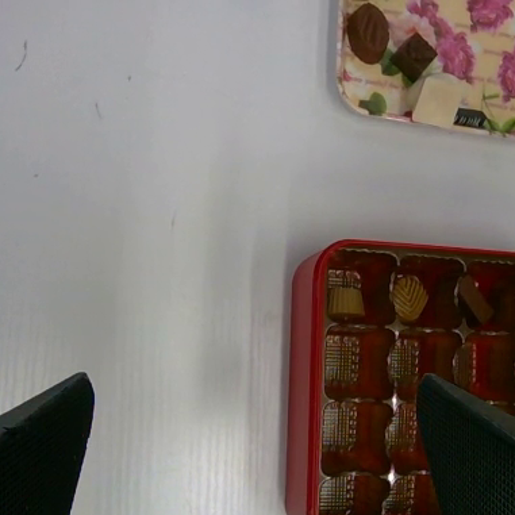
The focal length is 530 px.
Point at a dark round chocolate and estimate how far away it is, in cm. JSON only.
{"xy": [368, 23], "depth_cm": 34.5}
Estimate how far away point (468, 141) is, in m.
0.37
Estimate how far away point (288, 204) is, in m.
0.34
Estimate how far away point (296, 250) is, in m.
0.34
